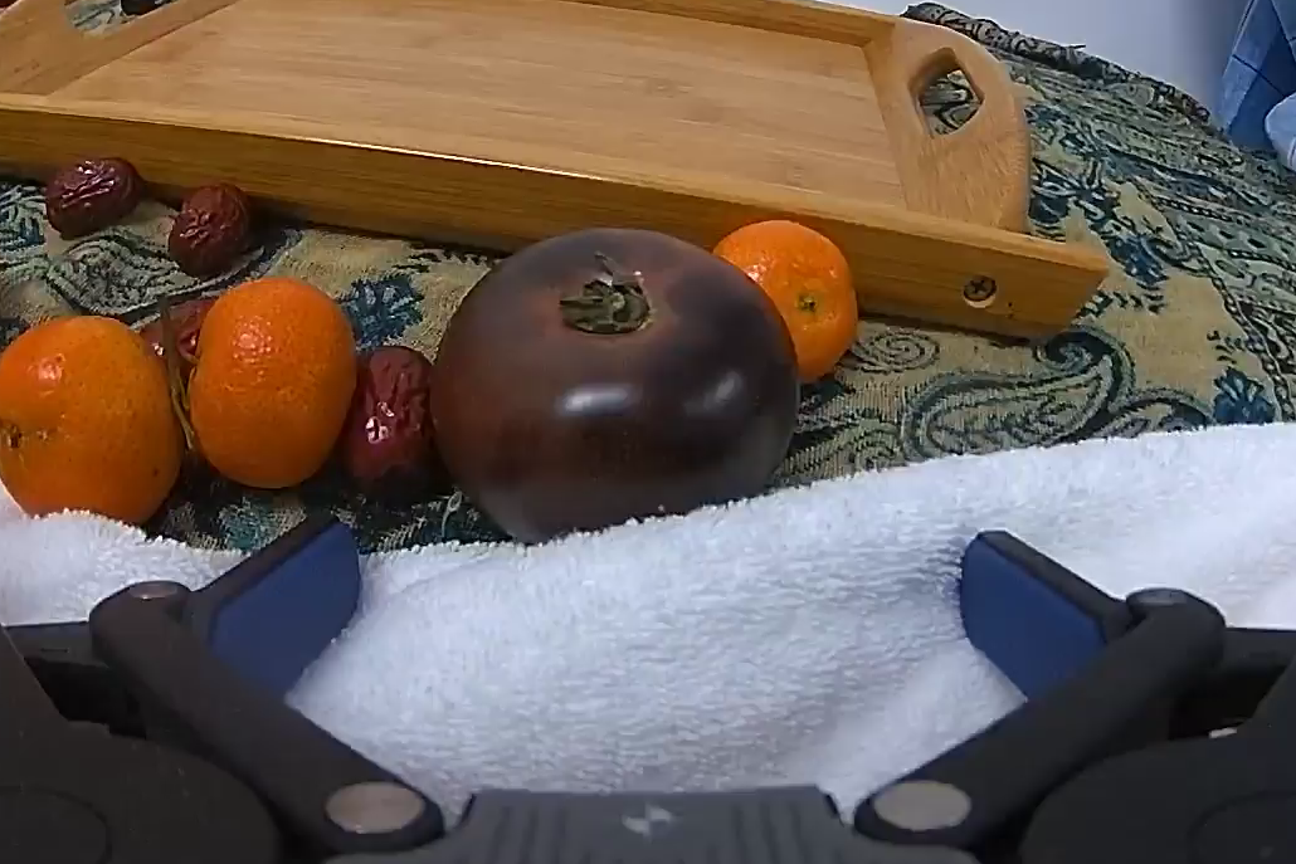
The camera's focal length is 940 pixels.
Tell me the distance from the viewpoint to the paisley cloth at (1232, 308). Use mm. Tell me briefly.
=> The camera sees the paisley cloth at (1232, 308) at a depth of 267mm.
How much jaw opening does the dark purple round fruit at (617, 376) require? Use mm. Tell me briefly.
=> To grasp the dark purple round fruit at (617, 376), the gripper must open about 63mm.
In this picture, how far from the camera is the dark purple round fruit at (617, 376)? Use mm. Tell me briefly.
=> The dark purple round fruit at (617, 376) sits 148mm from the camera.
